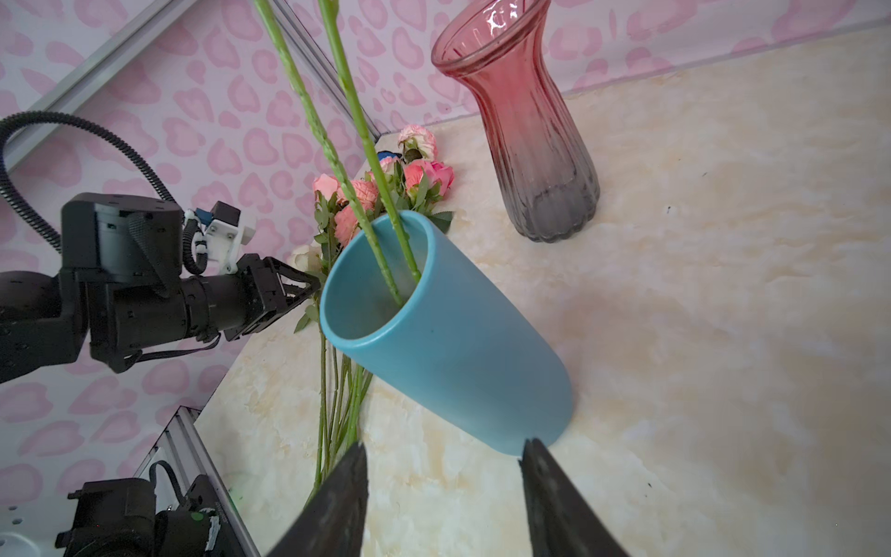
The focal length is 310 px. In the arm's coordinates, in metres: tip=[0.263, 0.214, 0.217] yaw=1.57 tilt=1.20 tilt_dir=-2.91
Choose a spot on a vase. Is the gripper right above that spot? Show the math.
Vase: at (456, 349)
Going straight down, the gripper lands at: (581, 504)
Error right in the image ≈ -0.008 m
Error up in the image ≈ 0.048 m
Image right, in the arm's axes = (cos(yaw), sin(yaw)) = (cos(1.57), sin(1.57)) = (0.001, 1.000)
Image up, in the arm's axes = (-sin(yaw), cos(yaw)) = (-1.000, 0.001)
Move = error right * image right + error up * image up = -0.008 * (0.001, 1.000) + 0.048 * (-1.000, 0.001) = (-0.048, -0.008) m
Goal = tip + move = (0.263, 0.214) + (-0.048, -0.008) = (0.215, 0.206) m
Distance to move = sqrt((-0.048)^2 + (-0.008)^2) = 0.049 m
Lined up (within 0.02 m)? 0.049 >= 0.02, so no
